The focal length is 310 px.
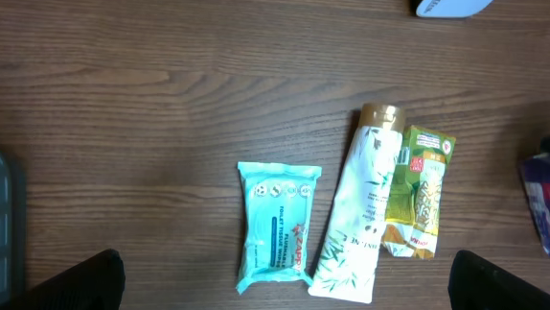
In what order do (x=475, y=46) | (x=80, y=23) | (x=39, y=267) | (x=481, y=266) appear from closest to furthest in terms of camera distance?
(x=481, y=266) → (x=39, y=267) → (x=80, y=23) → (x=475, y=46)

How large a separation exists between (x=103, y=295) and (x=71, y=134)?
29.2 cm

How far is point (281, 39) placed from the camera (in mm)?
357

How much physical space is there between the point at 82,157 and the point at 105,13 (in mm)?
156

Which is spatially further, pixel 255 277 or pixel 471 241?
pixel 471 241

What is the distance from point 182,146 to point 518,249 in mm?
419

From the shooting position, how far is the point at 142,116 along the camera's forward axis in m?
0.330

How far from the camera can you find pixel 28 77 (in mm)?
320

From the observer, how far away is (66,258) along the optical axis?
0.310m

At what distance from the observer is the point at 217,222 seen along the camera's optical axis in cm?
33.0

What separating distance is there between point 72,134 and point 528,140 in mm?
535

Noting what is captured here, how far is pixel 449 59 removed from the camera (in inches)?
15.06

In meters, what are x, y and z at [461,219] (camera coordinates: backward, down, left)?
(-0.365, 0.077, -0.224)

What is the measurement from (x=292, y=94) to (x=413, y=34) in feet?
0.568

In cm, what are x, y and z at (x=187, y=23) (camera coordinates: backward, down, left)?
(-34.6, -14.5, 9.7)

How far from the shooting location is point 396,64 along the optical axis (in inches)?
14.66

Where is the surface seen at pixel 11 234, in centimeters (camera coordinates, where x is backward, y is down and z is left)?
(-26.7, 6.8, 22.5)

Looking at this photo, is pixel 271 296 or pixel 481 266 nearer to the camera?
pixel 481 266

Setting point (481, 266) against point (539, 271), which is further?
point (539, 271)

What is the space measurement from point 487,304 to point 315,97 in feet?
0.983

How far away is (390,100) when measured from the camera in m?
0.367

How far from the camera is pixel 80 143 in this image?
321mm

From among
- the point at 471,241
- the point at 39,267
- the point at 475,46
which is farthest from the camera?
the point at 475,46
